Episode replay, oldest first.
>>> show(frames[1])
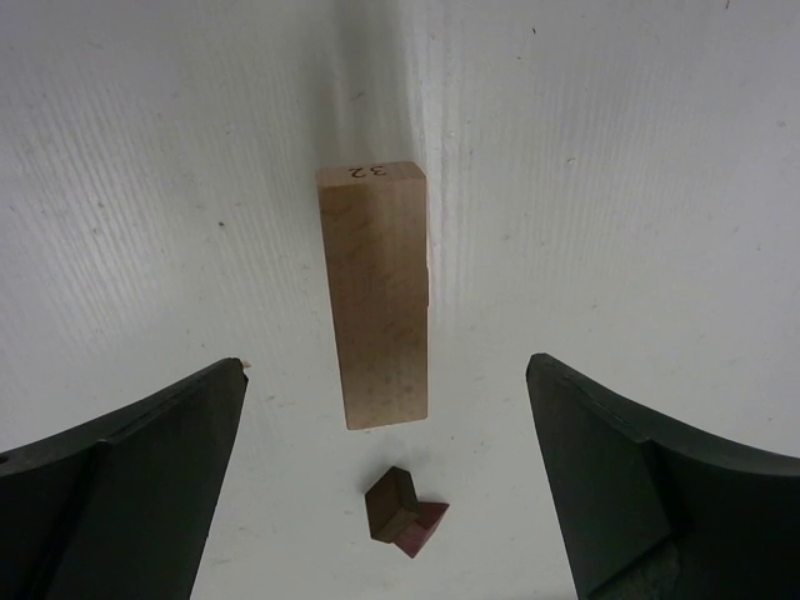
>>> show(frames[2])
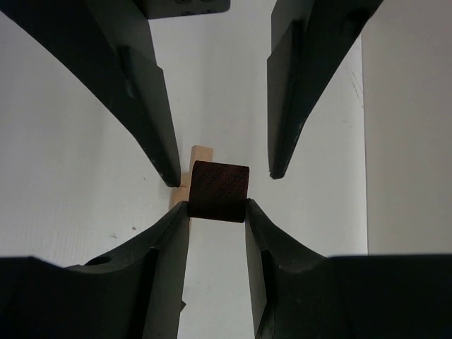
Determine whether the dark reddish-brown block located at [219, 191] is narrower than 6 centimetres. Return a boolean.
true

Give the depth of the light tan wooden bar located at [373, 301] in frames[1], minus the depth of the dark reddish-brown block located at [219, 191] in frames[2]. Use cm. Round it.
-2 centimetres

